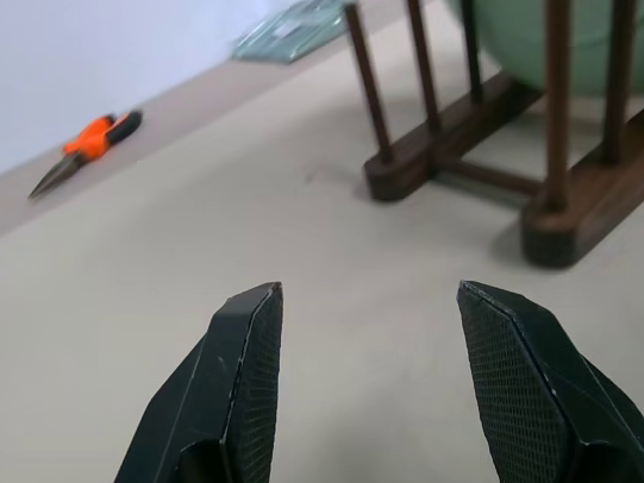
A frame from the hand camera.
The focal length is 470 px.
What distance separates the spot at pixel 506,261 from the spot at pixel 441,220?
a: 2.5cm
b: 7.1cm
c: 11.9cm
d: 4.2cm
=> d: 4.2cm
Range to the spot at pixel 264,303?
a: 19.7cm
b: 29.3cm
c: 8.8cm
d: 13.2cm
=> c: 8.8cm
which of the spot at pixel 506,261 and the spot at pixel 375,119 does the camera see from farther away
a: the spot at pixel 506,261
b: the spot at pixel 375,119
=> b: the spot at pixel 375,119
